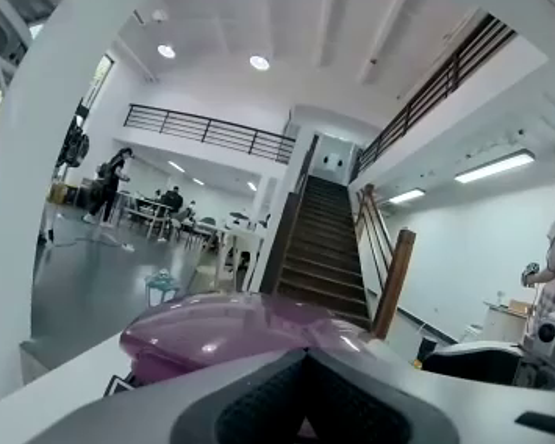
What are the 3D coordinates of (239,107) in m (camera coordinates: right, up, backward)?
(-1.168, 3.473, -6.794)

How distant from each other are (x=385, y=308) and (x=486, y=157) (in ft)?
7.913

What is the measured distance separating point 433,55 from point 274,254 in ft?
20.885

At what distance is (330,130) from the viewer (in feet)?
22.909

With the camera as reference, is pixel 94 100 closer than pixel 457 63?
No

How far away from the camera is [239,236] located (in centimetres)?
253.7

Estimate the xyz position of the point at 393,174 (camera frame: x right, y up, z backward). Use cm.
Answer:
(202.2, 86.0, -383.3)

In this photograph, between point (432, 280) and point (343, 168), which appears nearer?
point (432, 280)

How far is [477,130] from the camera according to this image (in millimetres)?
1883

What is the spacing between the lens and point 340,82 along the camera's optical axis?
259.76 inches

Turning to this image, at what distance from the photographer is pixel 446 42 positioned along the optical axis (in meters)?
3.902

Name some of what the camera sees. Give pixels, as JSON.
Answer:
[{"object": "lid", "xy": [222, 329]}]

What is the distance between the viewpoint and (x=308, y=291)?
283.1 cm

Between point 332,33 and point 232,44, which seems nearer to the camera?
point 332,33

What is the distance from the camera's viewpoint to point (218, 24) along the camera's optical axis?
5503 millimetres

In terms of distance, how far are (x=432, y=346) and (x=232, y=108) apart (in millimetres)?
7566

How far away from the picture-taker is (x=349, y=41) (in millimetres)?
5355

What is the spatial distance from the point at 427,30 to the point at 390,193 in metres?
4.061
